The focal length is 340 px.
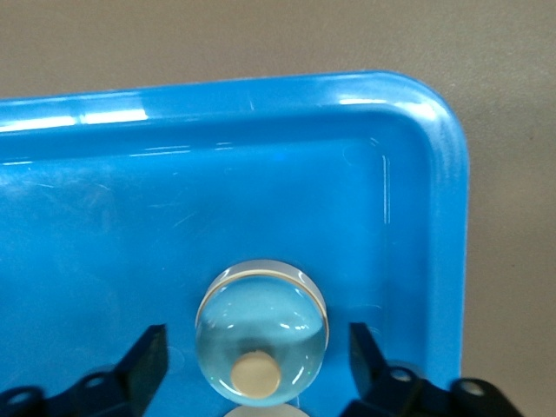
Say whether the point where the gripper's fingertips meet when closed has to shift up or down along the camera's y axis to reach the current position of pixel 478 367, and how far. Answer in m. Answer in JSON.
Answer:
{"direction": "down", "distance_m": 0.024}

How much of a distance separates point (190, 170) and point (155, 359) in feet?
0.273

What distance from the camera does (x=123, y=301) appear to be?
6.85 inches

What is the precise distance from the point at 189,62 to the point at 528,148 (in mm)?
161

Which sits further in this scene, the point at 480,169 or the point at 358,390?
the point at 480,169

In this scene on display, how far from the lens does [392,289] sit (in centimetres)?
16.2

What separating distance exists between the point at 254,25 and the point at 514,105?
122mm

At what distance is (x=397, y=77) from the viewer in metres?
0.119

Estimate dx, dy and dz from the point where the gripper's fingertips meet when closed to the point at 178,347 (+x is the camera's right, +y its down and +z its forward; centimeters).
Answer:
(-4.3, 1.4, 1.4)

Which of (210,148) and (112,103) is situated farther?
(210,148)

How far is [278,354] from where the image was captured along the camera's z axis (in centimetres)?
13.4

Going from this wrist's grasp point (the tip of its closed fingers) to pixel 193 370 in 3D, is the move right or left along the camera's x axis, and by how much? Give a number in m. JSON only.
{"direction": "left", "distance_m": 0.036}

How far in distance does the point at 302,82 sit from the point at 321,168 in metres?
0.046

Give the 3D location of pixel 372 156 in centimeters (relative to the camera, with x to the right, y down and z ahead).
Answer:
(4.2, -2.4, 15.3)

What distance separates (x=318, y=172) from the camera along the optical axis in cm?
15.6

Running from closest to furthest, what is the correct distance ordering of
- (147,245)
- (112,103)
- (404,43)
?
(112,103)
(404,43)
(147,245)

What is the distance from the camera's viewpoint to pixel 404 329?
0.156 m

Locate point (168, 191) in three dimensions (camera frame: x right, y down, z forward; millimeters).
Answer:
(-53, -9, 161)

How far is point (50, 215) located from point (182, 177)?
0.230 ft

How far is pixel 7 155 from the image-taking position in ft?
0.509

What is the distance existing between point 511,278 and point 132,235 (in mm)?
189

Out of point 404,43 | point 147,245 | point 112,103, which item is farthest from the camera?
point 147,245

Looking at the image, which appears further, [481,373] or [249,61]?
[481,373]

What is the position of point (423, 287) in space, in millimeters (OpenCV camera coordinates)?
(60, 32, 139)

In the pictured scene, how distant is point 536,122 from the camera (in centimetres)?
15.1

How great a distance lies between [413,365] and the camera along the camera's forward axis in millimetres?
151

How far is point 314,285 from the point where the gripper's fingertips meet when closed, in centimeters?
3.6
